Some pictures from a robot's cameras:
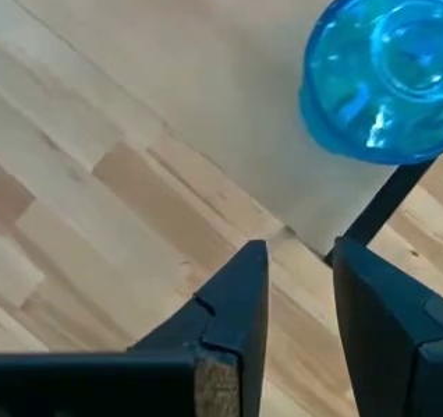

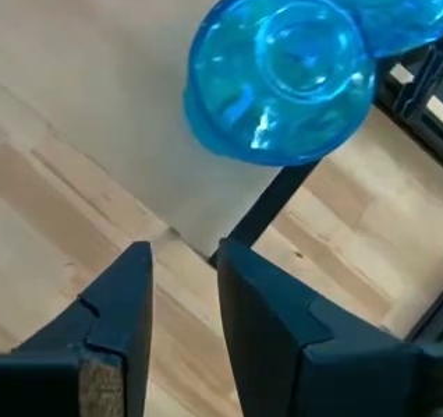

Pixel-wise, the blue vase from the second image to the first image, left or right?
right
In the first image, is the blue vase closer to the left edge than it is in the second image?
no
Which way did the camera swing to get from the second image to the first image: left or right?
left
